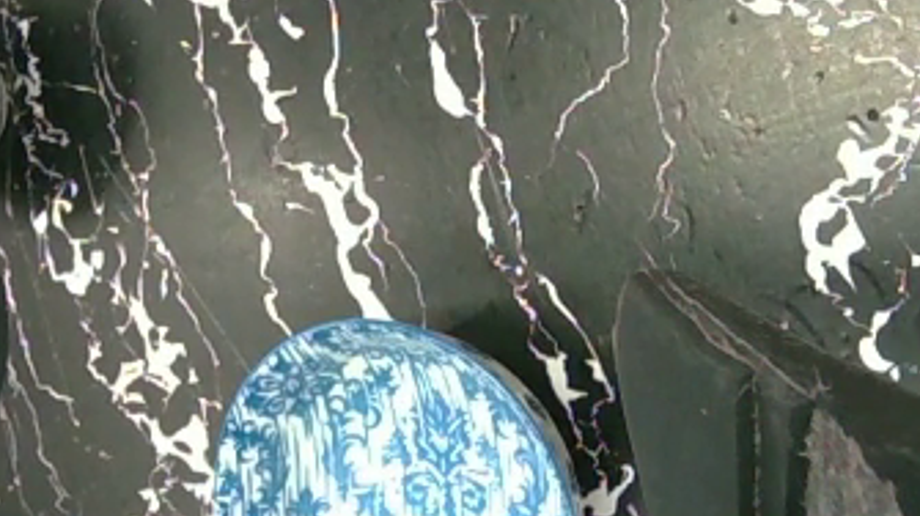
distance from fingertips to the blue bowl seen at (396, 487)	9 inches.
